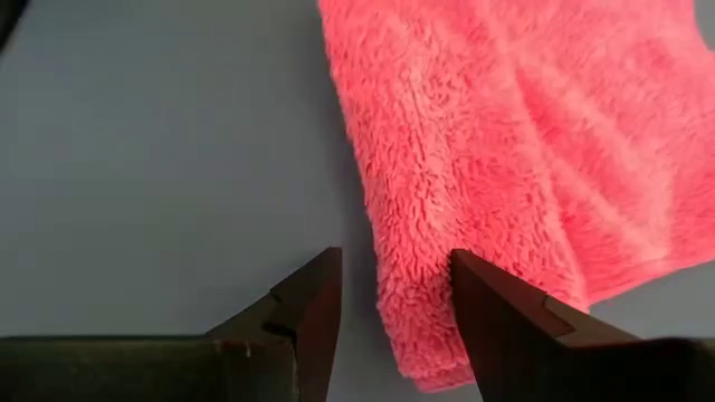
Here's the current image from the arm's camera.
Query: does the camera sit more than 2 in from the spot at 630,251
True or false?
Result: true
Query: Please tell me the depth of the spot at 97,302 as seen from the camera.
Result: 4 in
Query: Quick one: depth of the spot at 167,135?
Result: 5 in
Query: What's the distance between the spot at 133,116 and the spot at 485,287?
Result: 5 in
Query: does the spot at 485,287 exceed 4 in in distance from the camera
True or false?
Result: false
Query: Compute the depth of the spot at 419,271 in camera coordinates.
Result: 4 in
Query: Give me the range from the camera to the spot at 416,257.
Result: 4 in
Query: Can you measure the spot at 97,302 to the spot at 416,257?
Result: 4 in
